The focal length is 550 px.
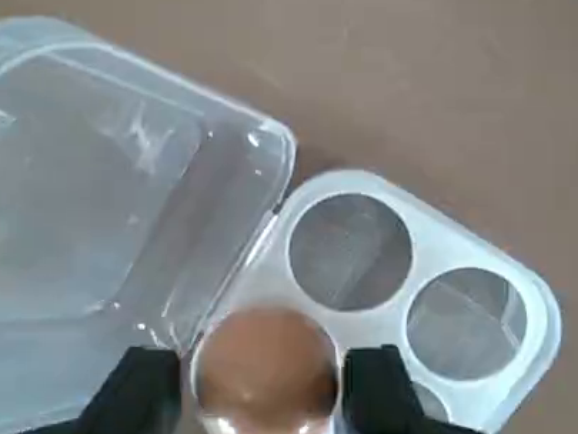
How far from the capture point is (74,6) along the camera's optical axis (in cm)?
19.7

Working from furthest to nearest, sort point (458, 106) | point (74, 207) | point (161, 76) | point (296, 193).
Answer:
1. point (458, 106)
2. point (296, 193)
3. point (74, 207)
4. point (161, 76)

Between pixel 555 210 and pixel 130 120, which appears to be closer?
pixel 130 120

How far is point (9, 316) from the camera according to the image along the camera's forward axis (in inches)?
5.96

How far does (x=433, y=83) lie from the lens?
198 mm

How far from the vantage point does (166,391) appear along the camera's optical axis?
11.6 centimetres

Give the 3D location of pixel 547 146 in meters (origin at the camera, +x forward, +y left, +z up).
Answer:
(0.201, -0.096, 0.026)

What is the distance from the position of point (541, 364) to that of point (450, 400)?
0.107 ft

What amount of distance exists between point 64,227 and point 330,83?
104mm

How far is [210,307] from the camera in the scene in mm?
183

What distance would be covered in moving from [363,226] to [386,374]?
0.294ft

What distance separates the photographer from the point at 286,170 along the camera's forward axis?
0.17m

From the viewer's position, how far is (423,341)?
21.3 cm

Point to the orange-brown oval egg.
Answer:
[264, 381]

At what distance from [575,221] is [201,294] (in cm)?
14.1

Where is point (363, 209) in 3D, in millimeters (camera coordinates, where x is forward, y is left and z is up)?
(199, -27, 3)

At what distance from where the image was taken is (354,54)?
19.7cm

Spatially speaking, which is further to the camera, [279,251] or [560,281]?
[560,281]
